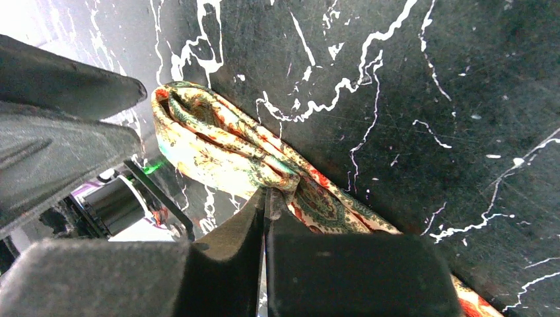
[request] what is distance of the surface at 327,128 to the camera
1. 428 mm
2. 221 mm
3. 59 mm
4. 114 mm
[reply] 4
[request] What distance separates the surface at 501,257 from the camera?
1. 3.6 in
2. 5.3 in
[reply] 1
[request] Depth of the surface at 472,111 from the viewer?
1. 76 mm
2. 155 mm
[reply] 1
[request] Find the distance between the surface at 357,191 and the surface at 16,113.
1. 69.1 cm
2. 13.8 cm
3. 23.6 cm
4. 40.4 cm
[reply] 2
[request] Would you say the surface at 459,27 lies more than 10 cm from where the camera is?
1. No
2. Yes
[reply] 1
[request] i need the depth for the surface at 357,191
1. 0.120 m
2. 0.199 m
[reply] 1
